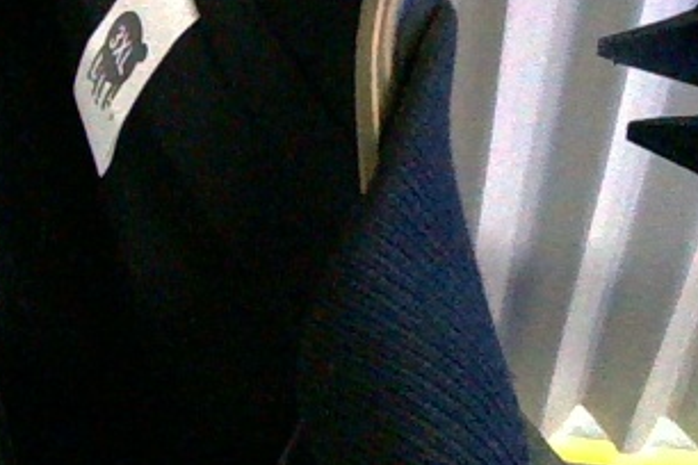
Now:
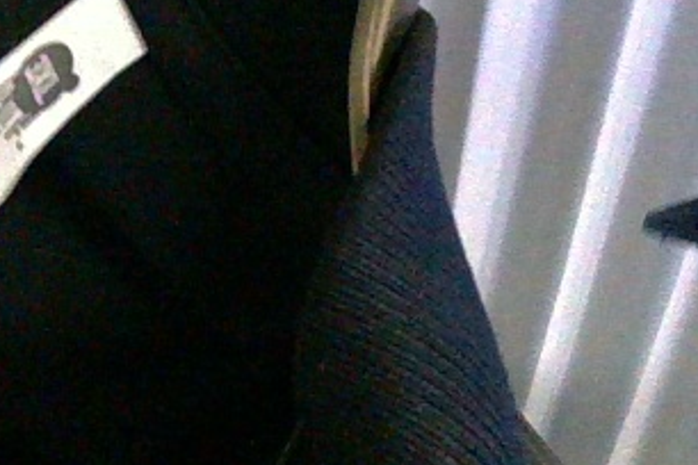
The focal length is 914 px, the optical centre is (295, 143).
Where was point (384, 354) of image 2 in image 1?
on the gripper
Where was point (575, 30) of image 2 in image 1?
out of view
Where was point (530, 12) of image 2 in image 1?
out of view
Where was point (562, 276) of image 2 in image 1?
[608, 150]
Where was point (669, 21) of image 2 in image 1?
out of view
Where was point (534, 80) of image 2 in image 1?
out of view
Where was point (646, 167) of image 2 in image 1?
hidden
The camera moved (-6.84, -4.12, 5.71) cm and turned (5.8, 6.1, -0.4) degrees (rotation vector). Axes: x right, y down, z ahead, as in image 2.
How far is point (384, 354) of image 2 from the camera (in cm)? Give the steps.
Match in image 1: it moves with the camera, so can't triangulate
Depth: about 6.6 cm
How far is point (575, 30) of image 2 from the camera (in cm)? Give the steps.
Match in image 1: out of view, so can't triangulate
Depth: about 111.0 cm
